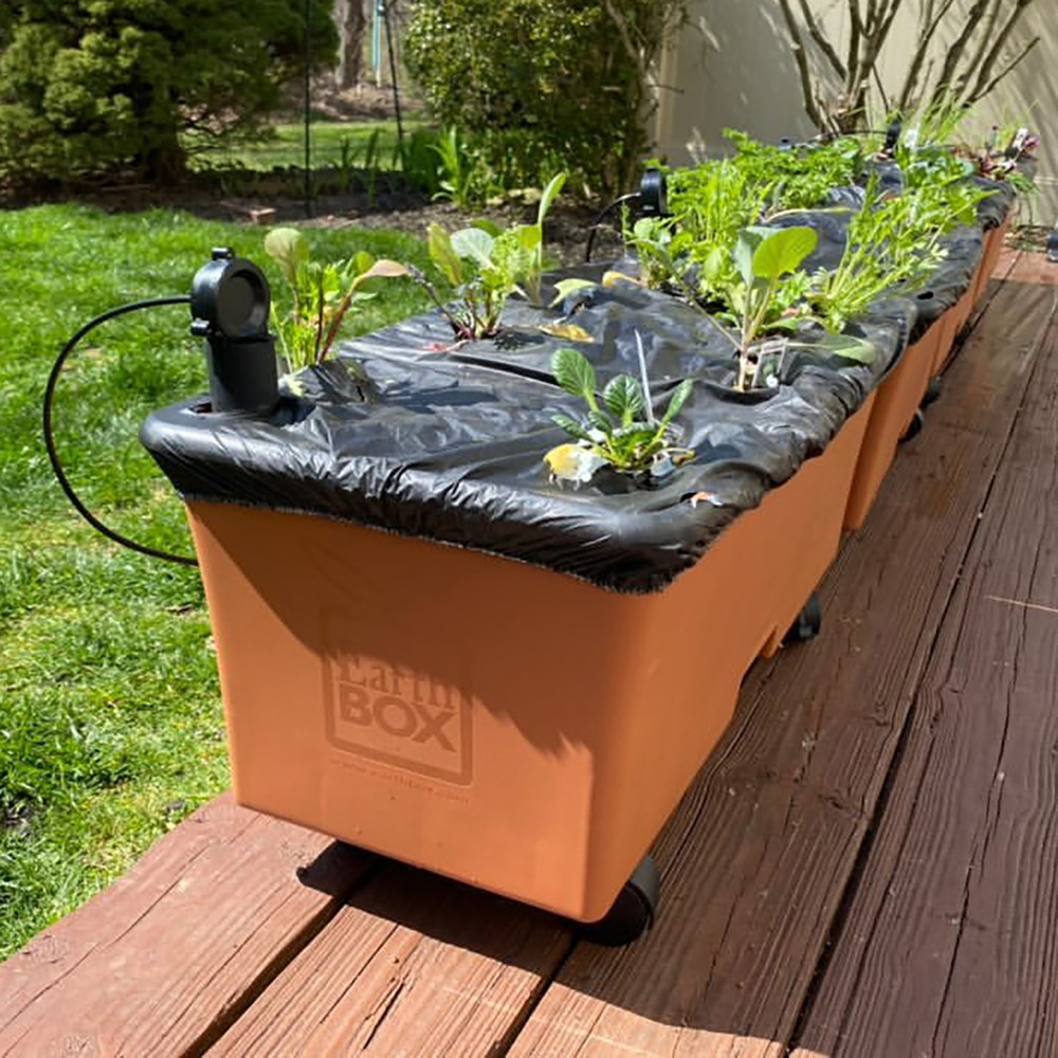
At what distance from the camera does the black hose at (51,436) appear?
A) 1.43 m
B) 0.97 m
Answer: A) 1.43 m
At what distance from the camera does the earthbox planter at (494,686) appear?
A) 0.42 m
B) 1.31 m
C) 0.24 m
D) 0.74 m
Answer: B) 1.31 m
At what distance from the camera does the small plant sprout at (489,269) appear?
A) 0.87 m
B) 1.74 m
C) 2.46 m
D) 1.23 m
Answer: B) 1.74 m
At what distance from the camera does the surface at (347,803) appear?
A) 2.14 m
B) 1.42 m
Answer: B) 1.42 m
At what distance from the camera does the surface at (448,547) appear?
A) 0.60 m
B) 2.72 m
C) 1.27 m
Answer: C) 1.27 m
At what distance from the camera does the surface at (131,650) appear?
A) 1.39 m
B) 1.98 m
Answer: B) 1.98 m
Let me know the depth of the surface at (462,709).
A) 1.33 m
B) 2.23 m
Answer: A) 1.33 m
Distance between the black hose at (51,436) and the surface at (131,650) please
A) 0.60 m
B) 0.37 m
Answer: A) 0.60 m
